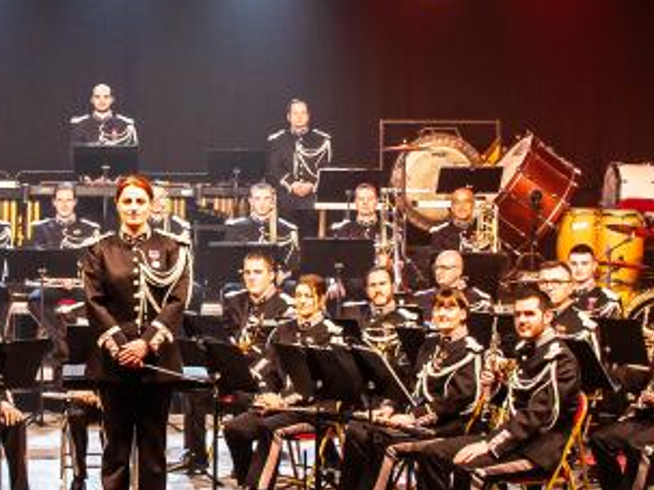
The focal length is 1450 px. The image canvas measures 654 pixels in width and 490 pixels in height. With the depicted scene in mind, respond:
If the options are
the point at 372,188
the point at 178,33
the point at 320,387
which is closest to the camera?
the point at 320,387

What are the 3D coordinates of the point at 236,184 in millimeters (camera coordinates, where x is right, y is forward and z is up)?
(-916, 14599, 610)

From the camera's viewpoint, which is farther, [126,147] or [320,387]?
[126,147]

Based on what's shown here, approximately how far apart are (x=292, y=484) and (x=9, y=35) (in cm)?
783

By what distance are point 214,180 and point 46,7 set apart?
3418mm

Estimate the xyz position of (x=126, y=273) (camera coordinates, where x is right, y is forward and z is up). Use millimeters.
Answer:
(-1072, 7684, -152)

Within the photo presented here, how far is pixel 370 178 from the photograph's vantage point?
45.5 ft

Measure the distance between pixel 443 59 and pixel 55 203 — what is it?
5253mm

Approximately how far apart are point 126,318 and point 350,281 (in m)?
5.57

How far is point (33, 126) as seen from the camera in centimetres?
1639

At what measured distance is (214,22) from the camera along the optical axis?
1674 cm

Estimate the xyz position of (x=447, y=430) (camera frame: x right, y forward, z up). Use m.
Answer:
(0.71, 8.82, -1.11)

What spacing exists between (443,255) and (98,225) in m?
4.06

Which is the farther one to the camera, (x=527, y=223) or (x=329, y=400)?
(x=527, y=223)

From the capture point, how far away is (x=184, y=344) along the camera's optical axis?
33.0 feet

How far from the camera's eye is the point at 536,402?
8.38m

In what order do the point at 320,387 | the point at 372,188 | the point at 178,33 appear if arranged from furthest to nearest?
the point at 178,33 > the point at 372,188 > the point at 320,387

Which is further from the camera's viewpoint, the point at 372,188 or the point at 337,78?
the point at 337,78

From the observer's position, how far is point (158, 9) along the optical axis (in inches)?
654

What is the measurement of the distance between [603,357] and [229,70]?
25.6 feet

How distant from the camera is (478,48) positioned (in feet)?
55.6

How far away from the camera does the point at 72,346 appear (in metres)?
9.27

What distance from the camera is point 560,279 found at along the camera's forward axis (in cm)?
1015
